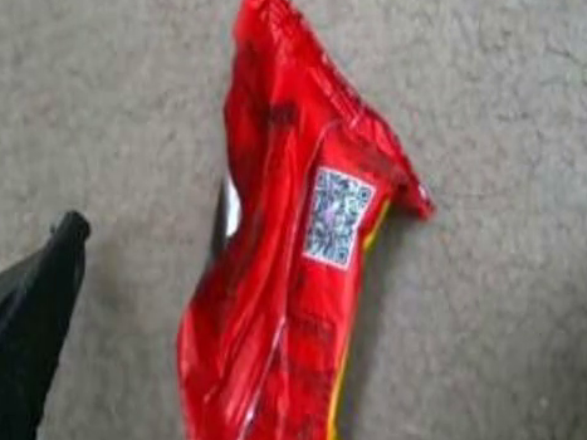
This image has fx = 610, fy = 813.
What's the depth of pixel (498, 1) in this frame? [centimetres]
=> Around 14.1cm.
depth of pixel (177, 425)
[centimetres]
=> Around 11.6cm.
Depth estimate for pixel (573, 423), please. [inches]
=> Around 4.4in.
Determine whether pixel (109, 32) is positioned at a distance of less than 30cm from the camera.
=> Yes.
